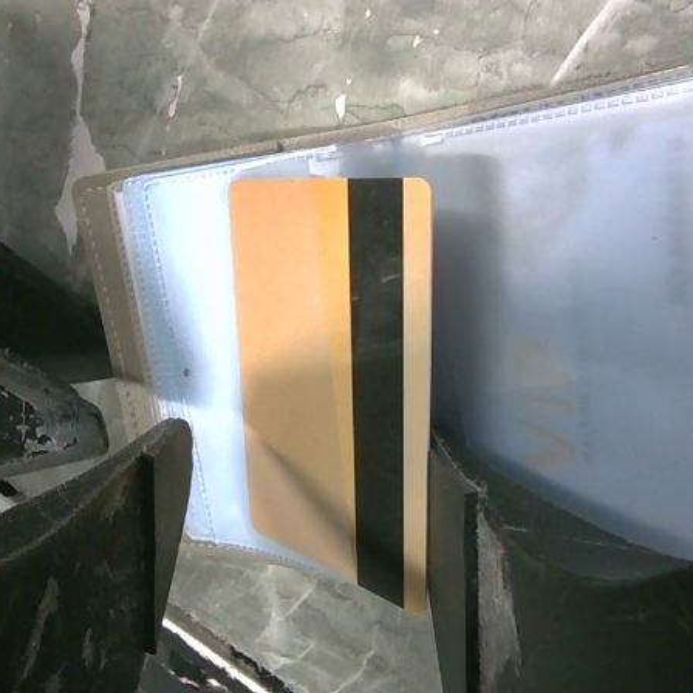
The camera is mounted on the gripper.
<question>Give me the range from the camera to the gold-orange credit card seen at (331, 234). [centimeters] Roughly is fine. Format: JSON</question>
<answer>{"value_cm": 13}</answer>
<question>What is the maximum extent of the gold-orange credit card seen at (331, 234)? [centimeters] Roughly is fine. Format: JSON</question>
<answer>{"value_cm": 8}</answer>
